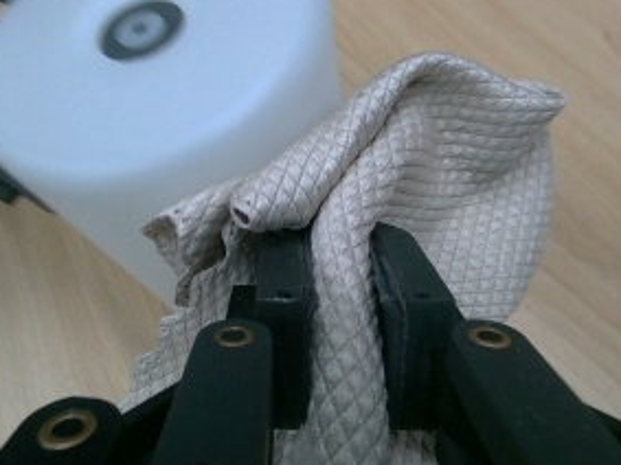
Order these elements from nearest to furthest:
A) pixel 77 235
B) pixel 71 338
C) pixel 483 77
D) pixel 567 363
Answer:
1. pixel 483 77
2. pixel 567 363
3. pixel 71 338
4. pixel 77 235

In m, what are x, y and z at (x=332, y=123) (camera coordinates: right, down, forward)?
(0.004, -0.022, 0.098)

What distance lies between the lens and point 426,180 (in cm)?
12.0

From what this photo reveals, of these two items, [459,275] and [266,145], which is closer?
[266,145]

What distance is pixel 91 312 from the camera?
0.678 feet

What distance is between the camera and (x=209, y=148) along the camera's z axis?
9.5 cm

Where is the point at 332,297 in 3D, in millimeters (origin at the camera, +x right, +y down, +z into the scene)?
(4, 11, 85)

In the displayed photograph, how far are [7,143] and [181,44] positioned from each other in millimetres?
42

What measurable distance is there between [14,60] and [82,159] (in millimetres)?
36

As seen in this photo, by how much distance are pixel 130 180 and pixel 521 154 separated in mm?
95

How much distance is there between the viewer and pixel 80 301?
21.0cm

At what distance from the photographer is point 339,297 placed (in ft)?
0.277

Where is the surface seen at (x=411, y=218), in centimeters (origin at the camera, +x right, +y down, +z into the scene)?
(2.5, -0.4, 12.1)

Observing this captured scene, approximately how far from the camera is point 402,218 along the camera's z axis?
119 millimetres

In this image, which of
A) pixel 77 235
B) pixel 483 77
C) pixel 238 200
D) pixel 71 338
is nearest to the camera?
pixel 238 200

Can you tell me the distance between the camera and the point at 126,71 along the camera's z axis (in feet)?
0.331

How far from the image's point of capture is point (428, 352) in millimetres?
74

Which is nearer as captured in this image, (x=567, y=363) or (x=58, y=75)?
(x=58, y=75)

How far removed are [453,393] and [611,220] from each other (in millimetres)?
157

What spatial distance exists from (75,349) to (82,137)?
0.137 m

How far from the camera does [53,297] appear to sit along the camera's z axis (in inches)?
8.39

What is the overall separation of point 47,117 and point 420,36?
20.6 cm

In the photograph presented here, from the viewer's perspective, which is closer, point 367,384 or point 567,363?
point 367,384
